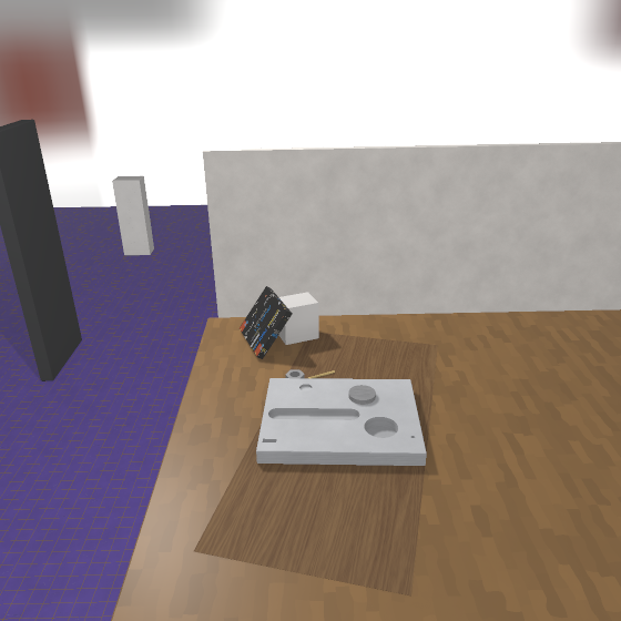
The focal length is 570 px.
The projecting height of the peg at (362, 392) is 0.3 inches.
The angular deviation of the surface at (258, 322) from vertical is 37 deg.
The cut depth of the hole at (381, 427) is 0.6 inches.
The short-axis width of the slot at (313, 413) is 1.0 inches.
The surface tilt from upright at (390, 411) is 89 deg.
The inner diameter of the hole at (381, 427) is 1.8 inches.
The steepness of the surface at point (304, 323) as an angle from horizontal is 90 deg.
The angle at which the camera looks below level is 26 deg.
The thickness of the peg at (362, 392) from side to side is 1.5 inches.
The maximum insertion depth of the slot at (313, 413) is 0.3 inches.
